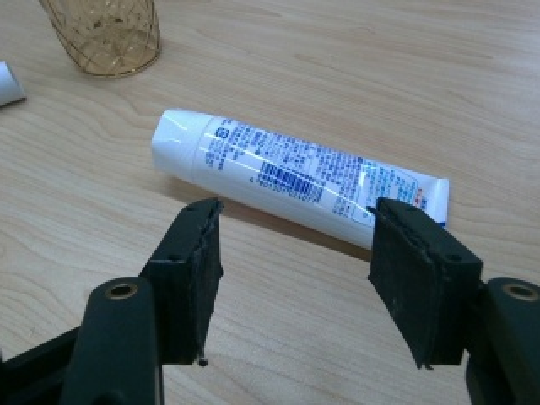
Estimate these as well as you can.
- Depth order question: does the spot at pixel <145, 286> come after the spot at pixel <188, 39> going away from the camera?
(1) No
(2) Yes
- (1)
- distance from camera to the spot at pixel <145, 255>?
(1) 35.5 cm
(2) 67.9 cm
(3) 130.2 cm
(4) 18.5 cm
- (4)
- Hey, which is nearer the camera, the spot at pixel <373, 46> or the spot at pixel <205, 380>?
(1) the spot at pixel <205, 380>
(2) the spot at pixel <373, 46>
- (1)
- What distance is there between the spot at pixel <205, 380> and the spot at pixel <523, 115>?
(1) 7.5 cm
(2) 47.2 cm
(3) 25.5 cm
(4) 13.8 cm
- (3)
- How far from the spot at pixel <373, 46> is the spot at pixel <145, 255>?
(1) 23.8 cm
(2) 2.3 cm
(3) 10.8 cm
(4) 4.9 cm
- (1)
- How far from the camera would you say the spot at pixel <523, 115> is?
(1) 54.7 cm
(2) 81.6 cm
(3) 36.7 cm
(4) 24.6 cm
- (4)
